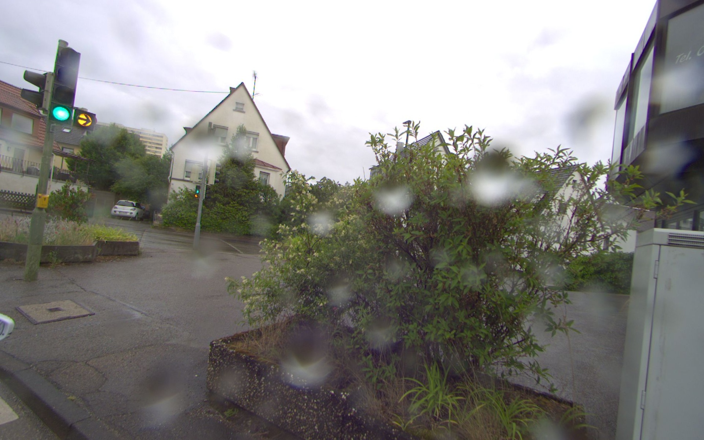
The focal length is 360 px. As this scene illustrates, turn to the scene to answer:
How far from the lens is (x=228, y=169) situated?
80.1 ft

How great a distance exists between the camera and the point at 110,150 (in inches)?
1432

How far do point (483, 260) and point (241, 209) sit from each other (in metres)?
24.1

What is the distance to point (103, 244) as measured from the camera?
799cm

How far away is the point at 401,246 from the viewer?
245 centimetres

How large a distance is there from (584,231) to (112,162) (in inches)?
1683

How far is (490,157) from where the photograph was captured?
2.12m

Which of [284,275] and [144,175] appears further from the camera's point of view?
[144,175]

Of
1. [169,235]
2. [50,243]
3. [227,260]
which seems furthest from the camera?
[169,235]

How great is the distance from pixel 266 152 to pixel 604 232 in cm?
2770

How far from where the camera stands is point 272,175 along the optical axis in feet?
91.9

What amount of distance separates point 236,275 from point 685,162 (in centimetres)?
969

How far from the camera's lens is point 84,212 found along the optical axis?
26.7 ft

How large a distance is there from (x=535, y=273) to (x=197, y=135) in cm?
2813

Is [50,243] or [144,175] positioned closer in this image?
[50,243]

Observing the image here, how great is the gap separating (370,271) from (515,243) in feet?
3.46

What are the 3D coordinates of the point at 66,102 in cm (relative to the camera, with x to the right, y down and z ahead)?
(-425, -182, 535)

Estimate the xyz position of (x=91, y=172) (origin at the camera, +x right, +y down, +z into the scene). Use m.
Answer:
(-25.88, -5.40, 35.73)

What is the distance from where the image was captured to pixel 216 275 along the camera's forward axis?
7617 mm

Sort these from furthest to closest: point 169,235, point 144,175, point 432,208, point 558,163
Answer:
point 144,175
point 169,235
point 558,163
point 432,208

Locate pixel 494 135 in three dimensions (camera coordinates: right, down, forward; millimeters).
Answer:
(801, -515, 2060)

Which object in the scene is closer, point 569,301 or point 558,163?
point 569,301

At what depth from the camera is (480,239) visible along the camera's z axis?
6.77ft
